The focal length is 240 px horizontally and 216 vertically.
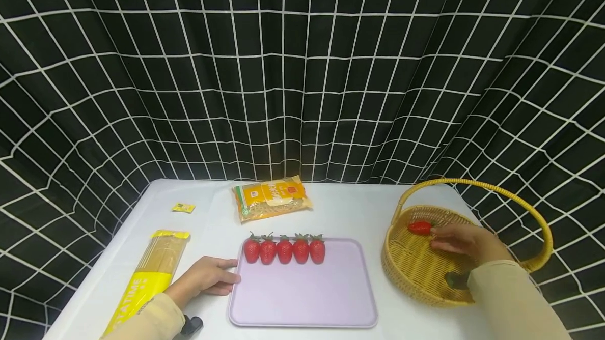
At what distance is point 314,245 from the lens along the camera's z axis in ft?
1.930

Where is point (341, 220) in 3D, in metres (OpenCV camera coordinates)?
(0.110, 0.158, 0.682)

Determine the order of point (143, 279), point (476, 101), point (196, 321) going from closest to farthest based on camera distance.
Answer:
point (196, 321) → point (143, 279) → point (476, 101)

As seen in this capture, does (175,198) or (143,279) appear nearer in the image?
(143,279)

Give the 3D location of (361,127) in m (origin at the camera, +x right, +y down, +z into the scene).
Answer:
(0.158, -0.128, 0.661)

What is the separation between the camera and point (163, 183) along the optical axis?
0.757m

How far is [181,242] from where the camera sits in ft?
1.917

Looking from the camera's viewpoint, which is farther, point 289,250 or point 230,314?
point 289,250

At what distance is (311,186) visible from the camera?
0.779 metres

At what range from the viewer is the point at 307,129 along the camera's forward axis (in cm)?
65.4

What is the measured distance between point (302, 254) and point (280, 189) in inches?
8.90

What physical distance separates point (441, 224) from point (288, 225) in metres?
0.407

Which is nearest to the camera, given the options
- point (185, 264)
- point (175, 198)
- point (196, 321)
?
point (196, 321)

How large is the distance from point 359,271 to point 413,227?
0.701 feet

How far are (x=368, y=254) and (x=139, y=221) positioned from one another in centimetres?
61.5

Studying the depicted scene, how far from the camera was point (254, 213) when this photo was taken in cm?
67.2

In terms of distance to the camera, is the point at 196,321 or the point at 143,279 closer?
the point at 196,321

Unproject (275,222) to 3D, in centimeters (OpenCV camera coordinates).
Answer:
(-7.5, 15.9, 66.1)

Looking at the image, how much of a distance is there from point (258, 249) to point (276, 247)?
0.044m

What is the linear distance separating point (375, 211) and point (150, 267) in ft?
1.945

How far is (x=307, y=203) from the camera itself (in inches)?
27.99

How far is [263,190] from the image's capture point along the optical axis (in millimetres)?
717

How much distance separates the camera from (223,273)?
48.8 centimetres
